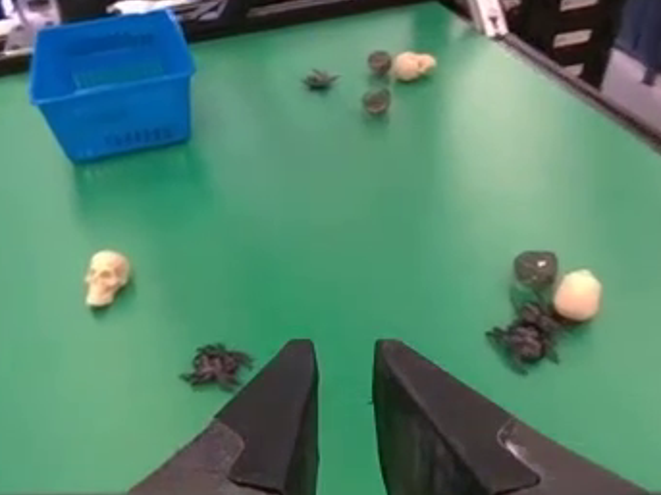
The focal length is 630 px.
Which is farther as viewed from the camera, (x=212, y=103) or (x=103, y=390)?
(x=212, y=103)

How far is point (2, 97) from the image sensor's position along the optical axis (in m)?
0.56

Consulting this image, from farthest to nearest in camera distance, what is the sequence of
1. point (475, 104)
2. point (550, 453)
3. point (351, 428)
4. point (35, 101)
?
point (475, 104) > point (35, 101) > point (351, 428) > point (550, 453)

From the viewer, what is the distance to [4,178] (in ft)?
1.45

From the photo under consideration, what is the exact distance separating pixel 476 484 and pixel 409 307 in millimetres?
265

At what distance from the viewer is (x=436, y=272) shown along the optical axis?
0.35 meters

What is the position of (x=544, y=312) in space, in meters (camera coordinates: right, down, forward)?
(0.105, 0.033, 0.315)

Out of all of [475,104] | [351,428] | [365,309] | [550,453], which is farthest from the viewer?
[475,104]

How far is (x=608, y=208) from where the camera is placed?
38.6cm

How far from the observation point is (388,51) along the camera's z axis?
1.941 feet

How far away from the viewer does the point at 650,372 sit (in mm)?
286

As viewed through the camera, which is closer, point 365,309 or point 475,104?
point 365,309

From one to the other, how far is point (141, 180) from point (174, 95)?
0.211 feet

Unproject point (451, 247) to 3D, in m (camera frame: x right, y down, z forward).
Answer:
(0.069, 0.000, 0.362)

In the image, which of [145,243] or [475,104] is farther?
[475,104]

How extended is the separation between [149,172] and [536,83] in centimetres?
32.1

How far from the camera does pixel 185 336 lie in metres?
0.31

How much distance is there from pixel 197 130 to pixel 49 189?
12.3 centimetres

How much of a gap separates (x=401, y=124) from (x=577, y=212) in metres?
0.15

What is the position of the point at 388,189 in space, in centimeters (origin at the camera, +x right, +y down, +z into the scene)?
(3.7, -3.8, 41.2)

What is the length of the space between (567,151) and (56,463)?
0.37 meters

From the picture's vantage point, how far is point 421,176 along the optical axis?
0.42 m

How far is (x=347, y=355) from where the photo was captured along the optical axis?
11.78 inches
